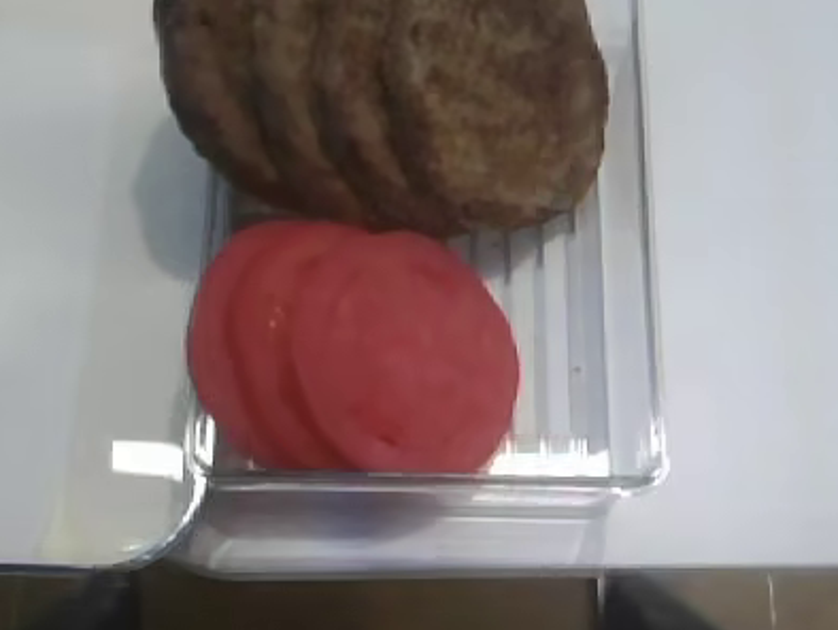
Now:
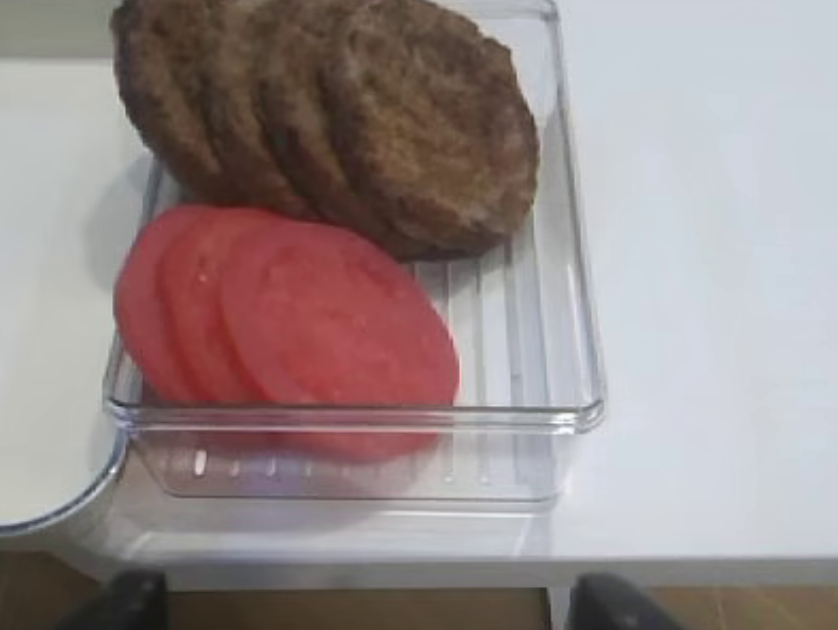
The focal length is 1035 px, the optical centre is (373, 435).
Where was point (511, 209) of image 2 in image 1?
[577, 182]
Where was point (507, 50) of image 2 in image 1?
out of view
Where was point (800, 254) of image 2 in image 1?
out of view
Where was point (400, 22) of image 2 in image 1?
out of view
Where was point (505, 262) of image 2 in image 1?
[567, 230]
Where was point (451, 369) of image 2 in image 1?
[512, 368]
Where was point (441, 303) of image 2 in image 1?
[502, 282]
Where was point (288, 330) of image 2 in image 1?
[357, 374]
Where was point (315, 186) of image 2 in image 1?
[376, 189]
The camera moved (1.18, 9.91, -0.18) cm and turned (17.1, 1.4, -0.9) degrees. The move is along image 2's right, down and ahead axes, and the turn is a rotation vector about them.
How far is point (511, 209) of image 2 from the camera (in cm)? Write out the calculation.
Match in image 1: (577, 182)
Lens distortion: small
With the camera's turn undone = (577, 182) rotated by (-17.1, -1.4, 0.9) degrees = (547, 499)
Shift in y = 499 - 209 = 290 px
Pixels from centre = 499 - 435 = 64 px
Depth = (focal length · move down - pixels from centre · move ahead) / shift = (1035 · 9.91 - 64 · (-0.18)) / 290 = (10256.85 - (-11.52)) / 290 = 10268.37 / 290 = 35.4 cm
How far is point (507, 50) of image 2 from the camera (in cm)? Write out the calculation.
Match in image 1: out of view, so can't triangulate
Estimated depth ≈ 36.9 cm
